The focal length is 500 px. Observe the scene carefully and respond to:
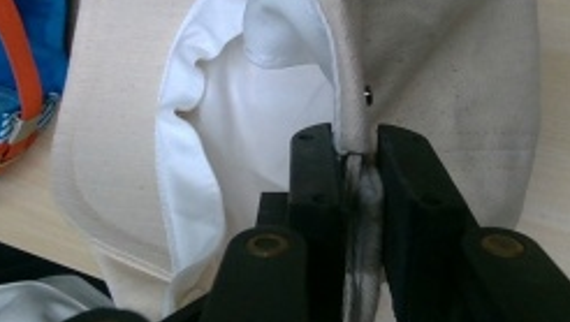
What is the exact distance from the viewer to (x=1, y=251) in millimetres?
428

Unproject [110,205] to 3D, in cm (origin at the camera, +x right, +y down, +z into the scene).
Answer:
(-10.0, 2.5, 29.6)

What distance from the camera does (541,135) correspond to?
0.227 metres

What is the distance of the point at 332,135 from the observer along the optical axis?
0.345 ft

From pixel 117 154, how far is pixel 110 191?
0.023m

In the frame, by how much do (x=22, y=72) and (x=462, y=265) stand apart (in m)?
0.264

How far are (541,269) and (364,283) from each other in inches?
1.39

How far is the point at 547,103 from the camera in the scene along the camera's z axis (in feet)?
0.732

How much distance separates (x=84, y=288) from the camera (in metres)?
0.408

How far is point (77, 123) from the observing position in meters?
0.293

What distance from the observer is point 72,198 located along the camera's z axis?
30.0cm

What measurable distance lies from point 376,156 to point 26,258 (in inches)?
15.85

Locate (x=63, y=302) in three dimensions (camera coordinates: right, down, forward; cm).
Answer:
(-16.9, 10.8, 39.8)

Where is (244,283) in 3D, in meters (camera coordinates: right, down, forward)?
(-0.005, 0.016, 0.066)

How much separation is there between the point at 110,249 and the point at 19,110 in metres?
0.091

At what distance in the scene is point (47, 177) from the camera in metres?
0.321

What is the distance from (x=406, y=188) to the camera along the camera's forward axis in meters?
0.081

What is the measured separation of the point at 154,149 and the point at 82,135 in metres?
0.047
